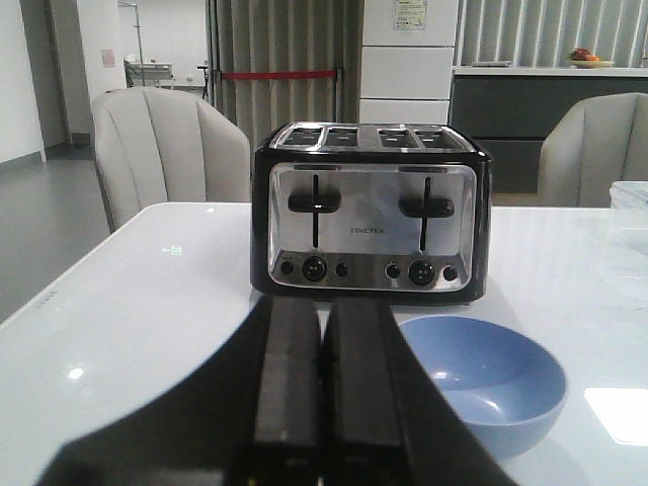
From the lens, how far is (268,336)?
0.097 meters

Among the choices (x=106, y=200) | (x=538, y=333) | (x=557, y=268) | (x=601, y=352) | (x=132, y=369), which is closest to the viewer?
(x=132, y=369)

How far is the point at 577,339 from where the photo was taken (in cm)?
50.1

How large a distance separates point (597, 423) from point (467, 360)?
104 millimetres

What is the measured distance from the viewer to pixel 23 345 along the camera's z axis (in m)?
0.479

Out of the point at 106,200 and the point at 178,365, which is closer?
the point at 178,365

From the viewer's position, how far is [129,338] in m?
0.493

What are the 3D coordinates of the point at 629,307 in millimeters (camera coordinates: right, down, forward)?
(344, 98, 566)

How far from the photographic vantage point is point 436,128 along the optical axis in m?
0.674

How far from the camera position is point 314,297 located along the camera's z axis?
542 millimetres

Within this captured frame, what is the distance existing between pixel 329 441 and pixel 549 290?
59.9cm

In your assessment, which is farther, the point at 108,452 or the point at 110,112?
the point at 110,112

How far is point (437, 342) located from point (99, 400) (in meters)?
0.283

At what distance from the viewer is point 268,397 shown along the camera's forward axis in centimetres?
8.0

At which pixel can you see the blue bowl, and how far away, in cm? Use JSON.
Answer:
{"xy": [486, 380], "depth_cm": 41.2}

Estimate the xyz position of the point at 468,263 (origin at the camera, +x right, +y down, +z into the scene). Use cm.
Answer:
(15.3, 4.6, 53.0)

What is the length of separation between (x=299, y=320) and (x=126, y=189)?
1417 millimetres

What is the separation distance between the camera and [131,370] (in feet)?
1.458
